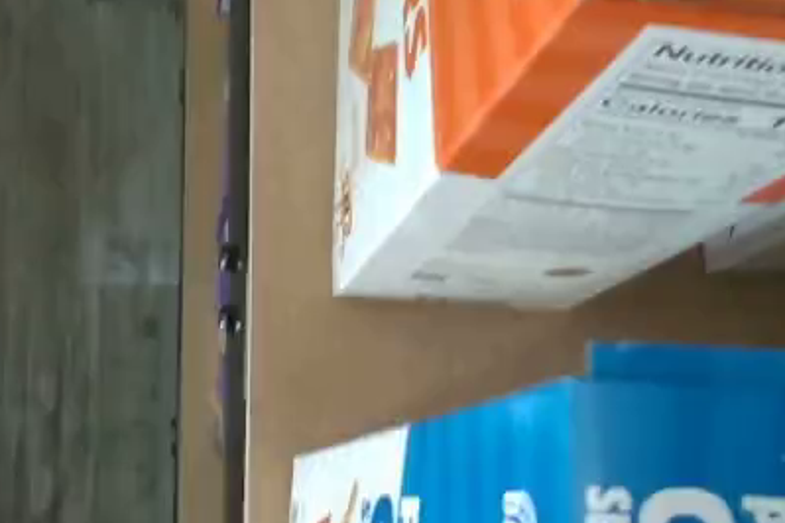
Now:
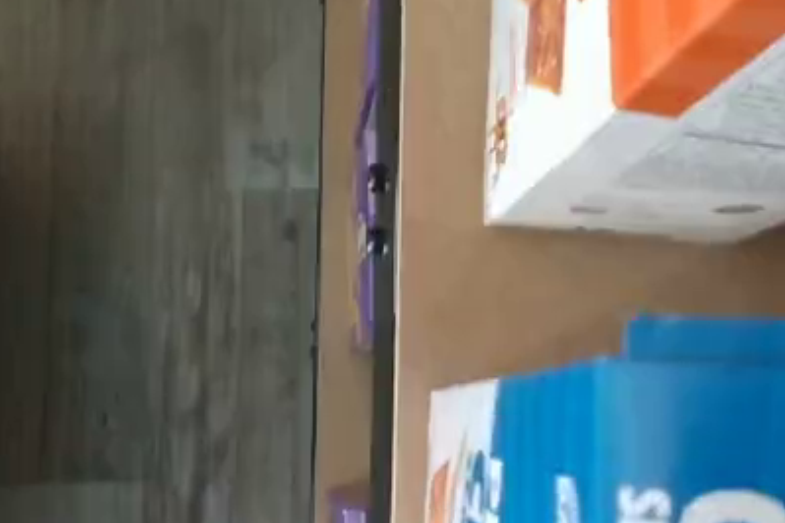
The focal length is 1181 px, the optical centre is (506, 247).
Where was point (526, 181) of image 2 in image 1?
[368, 249]
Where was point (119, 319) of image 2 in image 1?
out of view
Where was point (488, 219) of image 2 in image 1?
[337, 290]
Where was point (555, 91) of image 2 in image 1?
[391, 163]
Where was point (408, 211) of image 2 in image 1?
[258, 285]
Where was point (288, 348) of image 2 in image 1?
[147, 447]
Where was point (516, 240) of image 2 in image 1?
[364, 312]
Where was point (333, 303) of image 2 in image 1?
[194, 398]
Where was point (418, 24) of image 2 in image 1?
[266, 108]
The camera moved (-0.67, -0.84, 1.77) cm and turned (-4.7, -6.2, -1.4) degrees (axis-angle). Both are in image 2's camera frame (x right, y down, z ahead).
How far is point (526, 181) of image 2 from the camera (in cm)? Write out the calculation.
In image 1: (368, 249)
Lens distortion: small
With the camera's turn undone = (368, 249) rotated by (4.7, 6.2, 1.4) degrees = (497, 150)
Parallax in y = 150 - 181 = -31 px
Pixels from centre = 150 - 247 = -97 px
Depth = (focal length * move down - pixels from centre * move ahead) / parallax = (1181 * (-0.84) - (-97) * 1.77) / (-31) = (-992.04 - (-171.69)) / (-31) = -820.35 / (-31) = 26.5 cm
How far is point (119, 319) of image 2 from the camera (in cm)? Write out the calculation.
In image 1: out of view, so can't triangulate
Depth ≈ 100.2 cm
